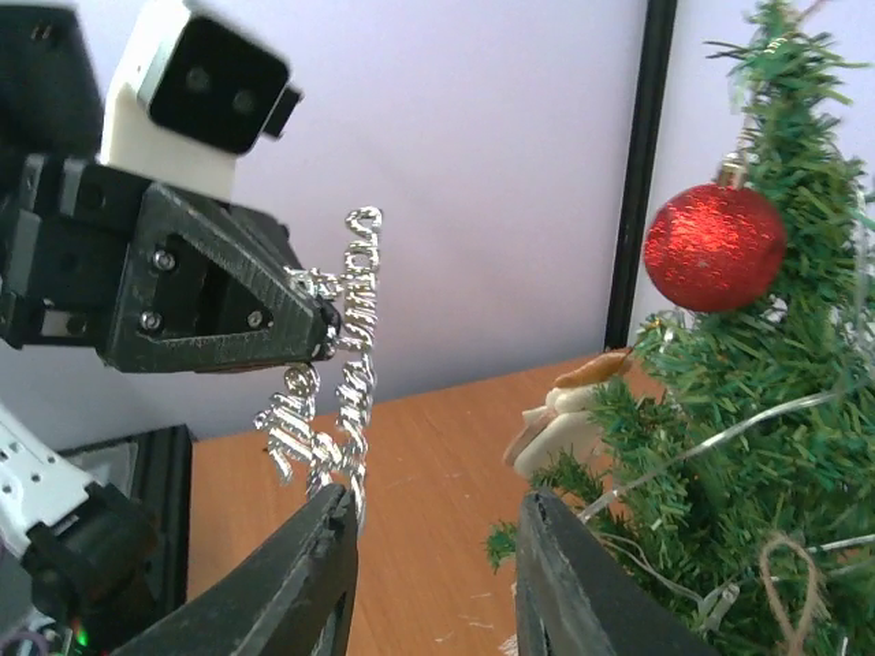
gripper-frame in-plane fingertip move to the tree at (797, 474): 145 mm right / 81 mm down
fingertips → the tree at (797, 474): 192 mm
